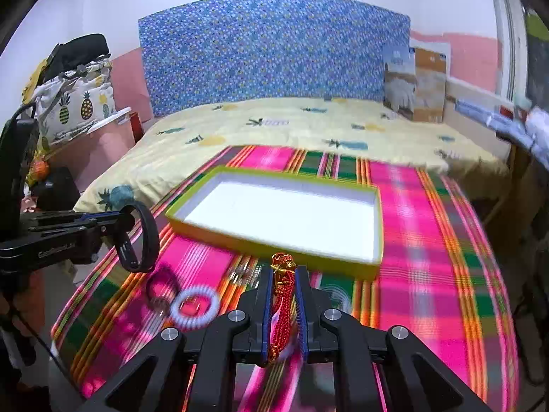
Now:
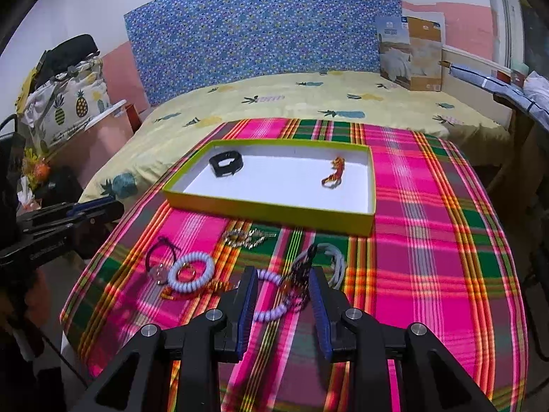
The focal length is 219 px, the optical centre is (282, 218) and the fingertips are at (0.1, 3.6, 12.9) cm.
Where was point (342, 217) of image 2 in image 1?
[351, 262]
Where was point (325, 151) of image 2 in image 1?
[332, 189]
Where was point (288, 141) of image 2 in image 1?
[295, 175]
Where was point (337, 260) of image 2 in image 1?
[343, 303]
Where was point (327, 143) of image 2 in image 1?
[334, 181]
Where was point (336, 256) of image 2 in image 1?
[342, 299]
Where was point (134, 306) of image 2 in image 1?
[133, 334]
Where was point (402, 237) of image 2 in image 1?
[404, 279]
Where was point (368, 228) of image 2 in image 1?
[374, 274]
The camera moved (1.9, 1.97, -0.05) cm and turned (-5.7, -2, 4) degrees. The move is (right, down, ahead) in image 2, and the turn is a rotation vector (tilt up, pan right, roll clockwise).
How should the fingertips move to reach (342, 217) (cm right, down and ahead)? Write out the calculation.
In image 1: (351, 262)
Lens distortion: too large to triangulate
Estimated depth ≈ 21.5 cm
Right of the camera ≈ 6.1 cm
Down from the camera ≈ -0.1 cm
Offset = (right, down, depth) − fingertips = (6.1, -0.1, 21.5) − (0.1, 3.6, 12.9) = (6.0, -3.7, 8.6) cm
If I closed now, would that point be between the fingertips? no
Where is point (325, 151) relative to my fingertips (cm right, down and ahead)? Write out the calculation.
In image 1: (332, 189)
Lens distortion: small
Without the rotation = (332, 189) rotated by (5.7, 2, -4) degrees = (338, 162)
Parallax in x = 338 − 325 = 13 px
Pixels from centre = 338 − 282 = 56 px
Depth = (focal length × move right − pixels from centre × move ahead) ÷ parallax = (219 × 1.9 − 56 × (-0.05)) ÷ 13 = (416.1 − (-2.8)) ÷ 13 = 418.9 ÷ 13 = 32.2 cm
Right of the camera ≈ 6.7 cm
Down from the camera ≈ -10.3 cm
Offset = (right, down, depth) − fingertips = (6.7, -10.3, 32.2) − (0.1, 3.6, 12.9) = (6.6, -13.9, 19.3) cm
If I closed now, would that point be between the fingertips? no
